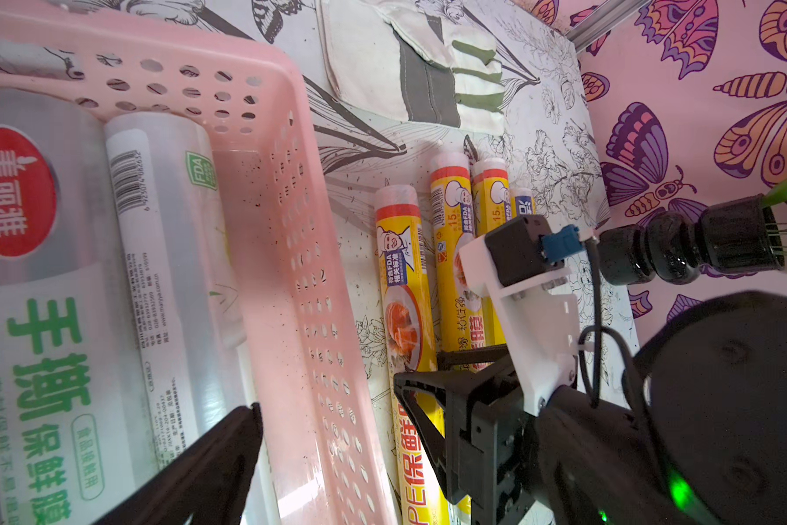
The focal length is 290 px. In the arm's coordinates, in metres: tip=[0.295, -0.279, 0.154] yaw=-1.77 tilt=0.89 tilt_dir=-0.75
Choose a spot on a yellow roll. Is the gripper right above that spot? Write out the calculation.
Yellow roll: pixel (404, 296)
Spot straight below the gripper: (292, 379)
Gap right in the image ~ 0.074 m
Gap up in the image ~ 0.057 m
Image right, in the arm's axes = (cos(yaw), sin(yaw)) = (cos(-1.77), sin(-1.77)) = (-0.198, -0.980)
Image up, in the arm's axes = (-sin(yaw), cos(yaw)) = (0.980, -0.198)
Move = gap right * image right + gap up * image up = 0.074 * (-0.198, -0.980) + 0.057 * (0.980, -0.198) = (0.041, -0.084) m
Target = tip + move = (0.295, -0.279) + (0.041, -0.084) = (0.336, -0.363) m
Distance to move = sqrt(0.041**2 + (-0.084)**2) = 0.093 m
Lined up (within 0.02 m)? 0.093 >= 0.02, so no
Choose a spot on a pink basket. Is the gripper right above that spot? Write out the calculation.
Pink basket: pixel (284, 190)
Spot straight below the gripper: (292, 379)
Gap right in the image ~ -0.023 m
Gap up in the image ~ 0.116 m
Image right, in the arm's axes = (cos(yaw), sin(yaw)) = (cos(-1.77), sin(-1.77)) = (-0.198, -0.980)
Image up, in the arm's axes = (-sin(yaw), cos(yaw)) = (0.980, -0.198)
Move = gap right * image right + gap up * image up = -0.023 * (-0.198, -0.980) + 0.116 * (0.980, -0.198) = (0.118, 0.000) m
Target = tip + move = (0.295, -0.279) + (0.118, 0.000) = (0.413, -0.279) m
Distance to move = sqrt(0.118**2 + 0.000**2) = 0.118 m
Lined up (within 0.02 m)? 0.118 >= 0.02, so no
